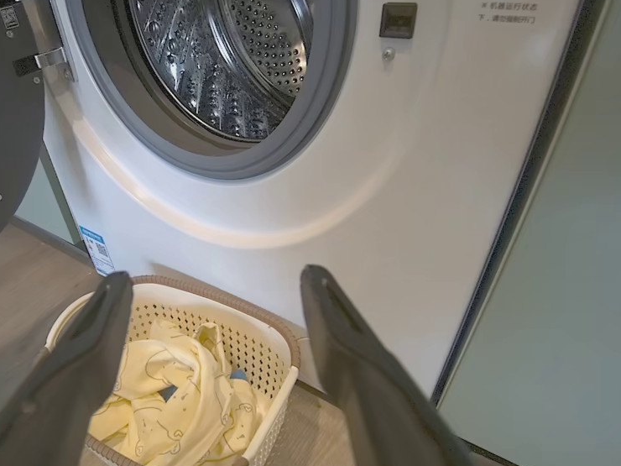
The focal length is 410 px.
What is the depth value of the surface at (130, 164)?
=> About 51 cm
Estimate depth: the surface at (435, 209).
=> About 34 cm
Please report the distance between the lens and the surface at (535, 449).
=> About 45 cm
Distance of the surface at (310, 162) from the lens?
=> About 39 cm
If I'm looking through this camera, how far away is the surface at (227, 241)?
=> About 49 cm
For the surface at (385, 324) and the surface at (447, 19), whose distance to the camera is larger?
=> The surface at (385, 324)
I want to know how far the surface at (447, 19) is from the surface at (435, 209).
=> About 13 cm
